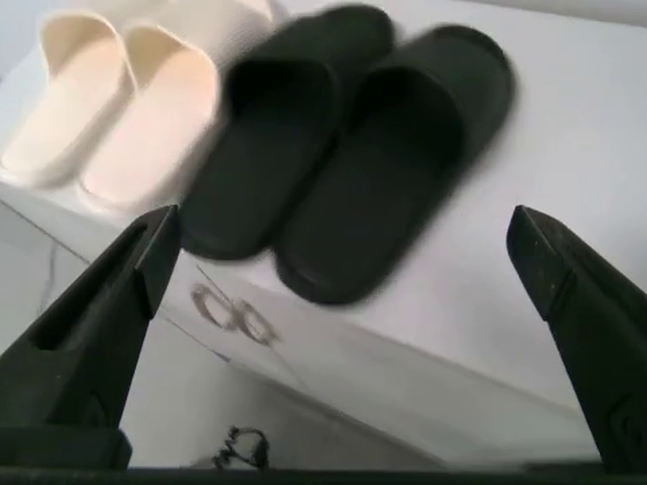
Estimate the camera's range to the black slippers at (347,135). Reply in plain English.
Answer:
Approximately 32.4 cm.
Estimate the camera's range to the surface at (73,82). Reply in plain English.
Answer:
Approximately 40.1 cm.
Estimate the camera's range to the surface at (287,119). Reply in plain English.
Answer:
Approximately 33.1 cm.
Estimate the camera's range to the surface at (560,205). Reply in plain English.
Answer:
Approximately 31.4 cm.
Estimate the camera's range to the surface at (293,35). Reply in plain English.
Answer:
Approximately 33.1 cm.
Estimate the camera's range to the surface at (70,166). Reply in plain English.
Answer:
Approximately 36.8 cm.
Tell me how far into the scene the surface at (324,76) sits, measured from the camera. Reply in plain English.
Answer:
The depth is 31.5 cm.
